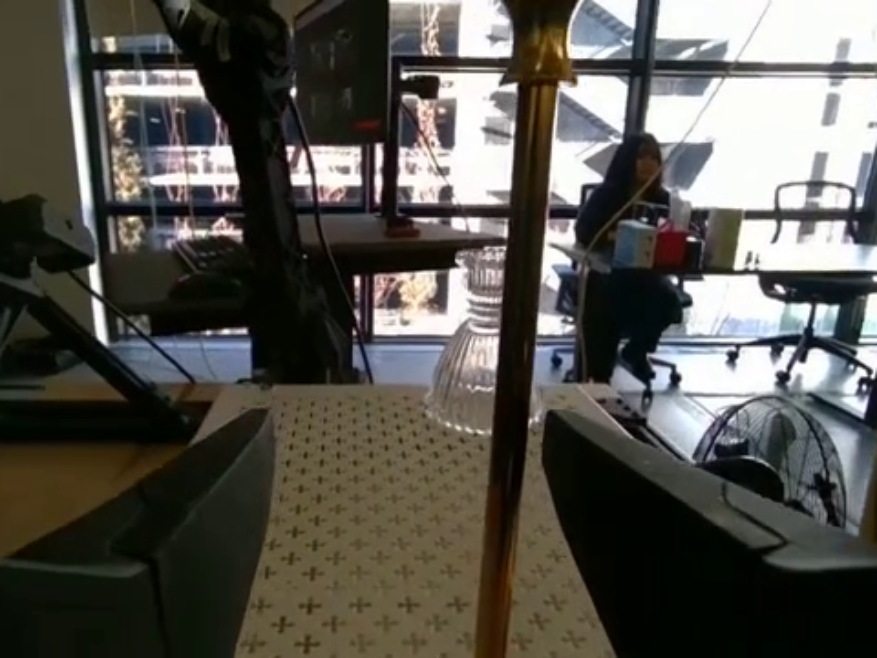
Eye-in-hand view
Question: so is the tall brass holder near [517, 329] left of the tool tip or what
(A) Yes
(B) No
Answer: (B) No

